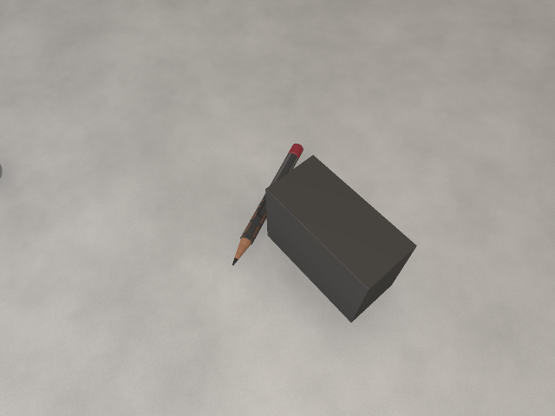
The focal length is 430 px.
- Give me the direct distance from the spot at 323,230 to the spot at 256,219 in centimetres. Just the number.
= 6.7
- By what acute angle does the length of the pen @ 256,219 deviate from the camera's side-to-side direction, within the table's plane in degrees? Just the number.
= 65
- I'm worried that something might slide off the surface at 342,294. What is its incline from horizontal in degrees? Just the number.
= 90
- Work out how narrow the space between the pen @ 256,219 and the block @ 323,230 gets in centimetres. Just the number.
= 0.5
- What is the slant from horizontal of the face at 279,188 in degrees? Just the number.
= 0
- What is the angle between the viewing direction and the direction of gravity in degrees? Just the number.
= 31
